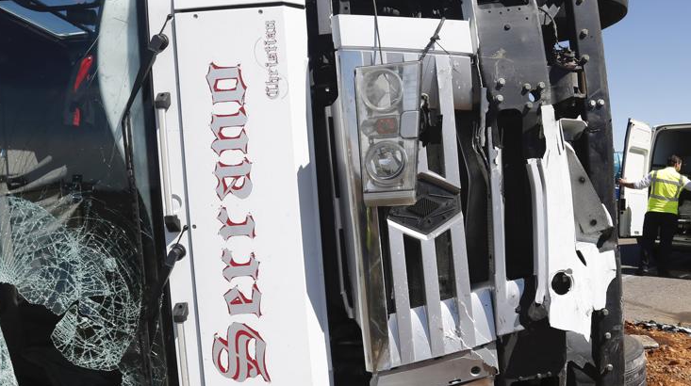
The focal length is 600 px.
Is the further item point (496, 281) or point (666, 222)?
point (666, 222)

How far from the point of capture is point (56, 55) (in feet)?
7.97

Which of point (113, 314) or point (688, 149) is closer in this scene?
point (113, 314)

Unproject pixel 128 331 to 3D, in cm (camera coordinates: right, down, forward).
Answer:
(-79, 52, 237)

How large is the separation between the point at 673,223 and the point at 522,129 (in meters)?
6.24

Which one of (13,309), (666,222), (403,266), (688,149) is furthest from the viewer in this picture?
(688,149)

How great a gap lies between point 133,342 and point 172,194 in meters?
0.58

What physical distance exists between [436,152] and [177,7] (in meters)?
1.09

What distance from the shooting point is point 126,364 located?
239 centimetres

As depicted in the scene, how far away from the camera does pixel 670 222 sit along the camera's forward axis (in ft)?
23.9

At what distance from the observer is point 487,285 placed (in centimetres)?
222

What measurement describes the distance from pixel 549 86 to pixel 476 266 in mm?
751

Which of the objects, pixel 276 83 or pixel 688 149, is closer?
pixel 276 83

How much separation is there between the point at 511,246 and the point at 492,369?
1.54 ft

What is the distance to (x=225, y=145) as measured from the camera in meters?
2.24

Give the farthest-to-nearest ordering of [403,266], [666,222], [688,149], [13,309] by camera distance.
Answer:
[688,149] → [666,222] → [13,309] → [403,266]

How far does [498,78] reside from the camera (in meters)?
2.15

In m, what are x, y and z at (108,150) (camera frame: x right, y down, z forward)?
(-0.87, -0.16, 2.35)

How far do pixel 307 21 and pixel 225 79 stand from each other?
426 mm

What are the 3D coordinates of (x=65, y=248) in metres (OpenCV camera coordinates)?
(-1.05, 0.21, 2.43)

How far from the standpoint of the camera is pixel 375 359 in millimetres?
2157

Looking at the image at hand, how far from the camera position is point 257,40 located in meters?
2.23

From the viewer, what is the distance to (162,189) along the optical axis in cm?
228
